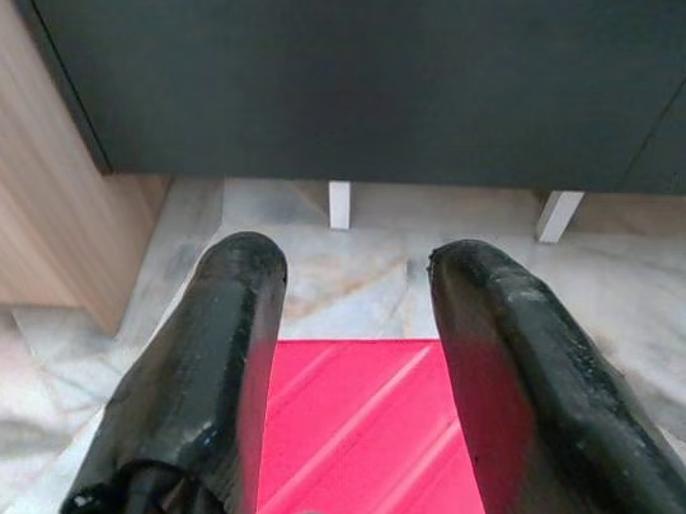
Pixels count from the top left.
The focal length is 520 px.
From the lens, the point at 475,288 is about 8 centimetres away.
Of the point at 459,284 and the point at 38,18, the more remote from the camera is the point at 38,18.
The direct distance between the point at 300,289 and the point at 53,137 works out to 44 centimetres.
A string stretched from the point at 38,18 to the point at 459,284 would measure 67 centimetres.
